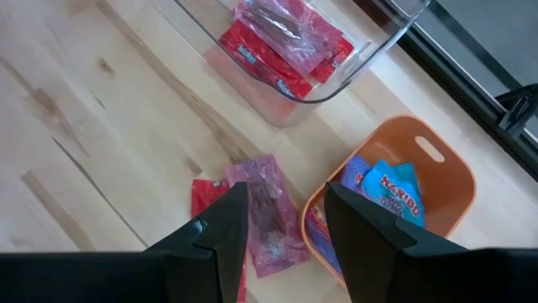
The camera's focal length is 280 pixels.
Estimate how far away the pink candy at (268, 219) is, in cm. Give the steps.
True size ≈ 11.2 cm
Opposite edges: (249, 160), (285, 269)
Size in pixels = √((285 − 249)² + (269 − 160)²) = 115 px
Distance from the camera = focal length × true size / size in pixels = 280 × 11.2 / 115 = 27.3 cm
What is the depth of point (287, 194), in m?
0.279
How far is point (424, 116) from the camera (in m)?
0.317
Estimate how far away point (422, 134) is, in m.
0.257
